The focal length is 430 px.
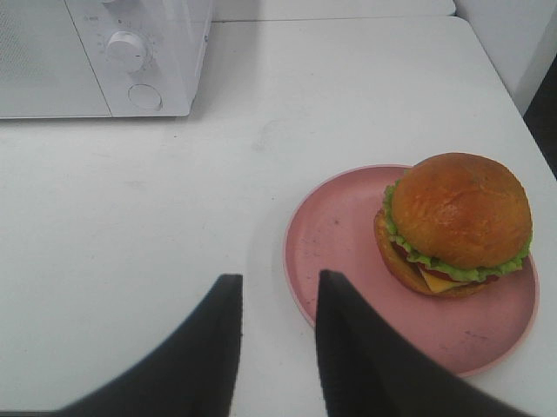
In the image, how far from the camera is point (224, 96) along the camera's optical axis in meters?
0.57

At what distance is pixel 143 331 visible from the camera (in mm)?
373

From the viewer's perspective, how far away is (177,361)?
0.245 ft

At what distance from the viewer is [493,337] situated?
1.155 feet

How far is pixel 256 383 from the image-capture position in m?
0.34

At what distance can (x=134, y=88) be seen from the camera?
0.49 m

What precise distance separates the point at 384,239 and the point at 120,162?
309 mm

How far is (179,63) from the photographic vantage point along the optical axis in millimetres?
474

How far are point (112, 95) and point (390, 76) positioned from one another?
0.36 metres

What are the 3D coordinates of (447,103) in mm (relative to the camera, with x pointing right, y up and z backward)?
(216, 113, -559)

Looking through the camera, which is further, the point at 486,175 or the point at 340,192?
the point at 340,192

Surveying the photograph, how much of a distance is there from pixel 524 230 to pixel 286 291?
19.8 centimetres

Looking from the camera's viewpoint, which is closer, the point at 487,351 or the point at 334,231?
the point at 487,351

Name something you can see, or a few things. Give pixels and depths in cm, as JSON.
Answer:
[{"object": "burger", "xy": [457, 221], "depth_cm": 31.9}, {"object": "pink plate", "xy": [340, 234], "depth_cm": 42.5}]

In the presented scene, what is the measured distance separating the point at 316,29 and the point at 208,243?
0.41 metres

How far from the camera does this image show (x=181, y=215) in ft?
1.48

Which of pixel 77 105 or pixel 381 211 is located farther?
pixel 77 105

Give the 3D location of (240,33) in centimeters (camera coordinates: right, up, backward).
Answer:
(-5.9, 24.4, -67.1)
